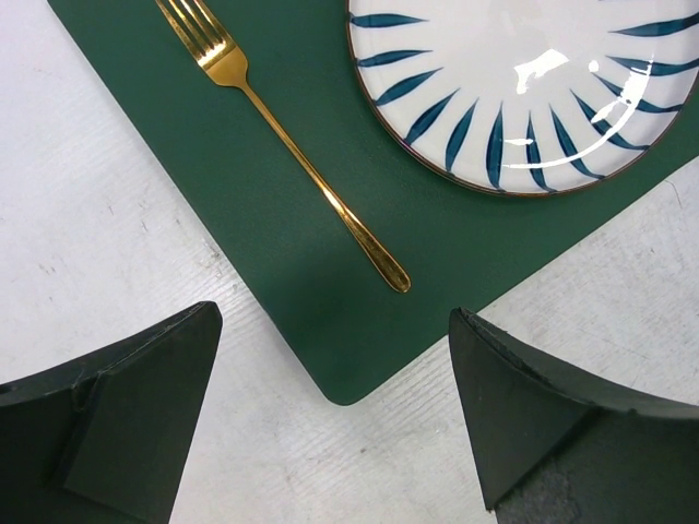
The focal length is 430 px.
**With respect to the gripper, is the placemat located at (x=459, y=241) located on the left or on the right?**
Hmm, right.

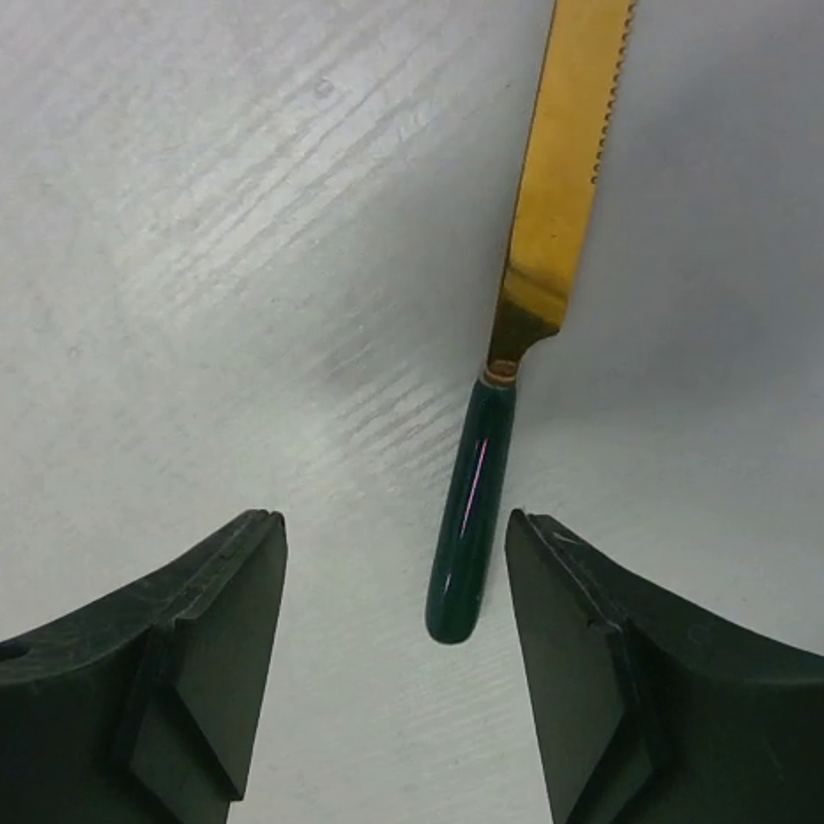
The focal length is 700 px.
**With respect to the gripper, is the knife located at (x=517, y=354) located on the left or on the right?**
Hmm, right.

